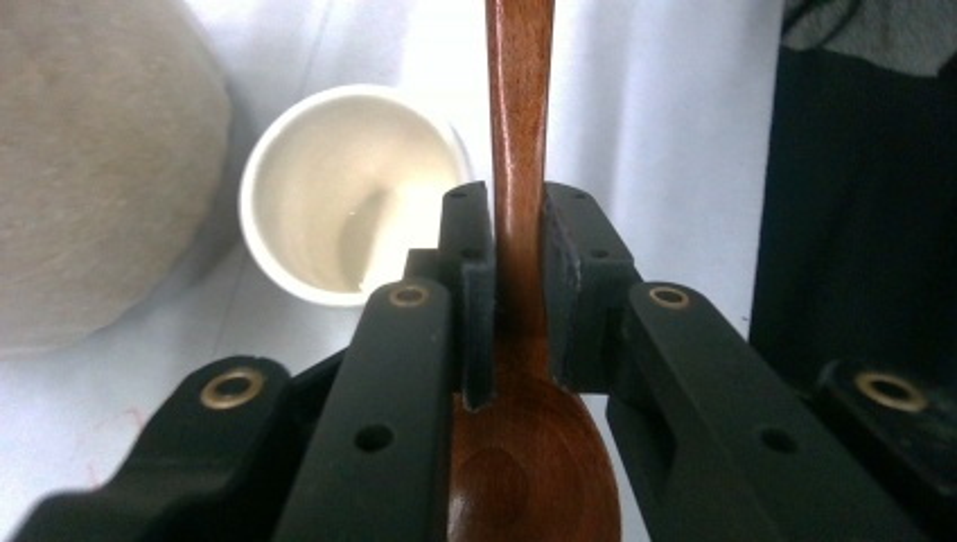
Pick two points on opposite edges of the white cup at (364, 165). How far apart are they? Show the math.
Real span ≈ 6.0 cm
Endpoints: (287, 288), (407, 99)
Span in pixels = √((407 − 287)² + (288 − 99)²) = 224 px
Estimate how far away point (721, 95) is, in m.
0.205
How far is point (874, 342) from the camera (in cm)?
23.8
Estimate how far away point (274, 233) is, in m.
0.137
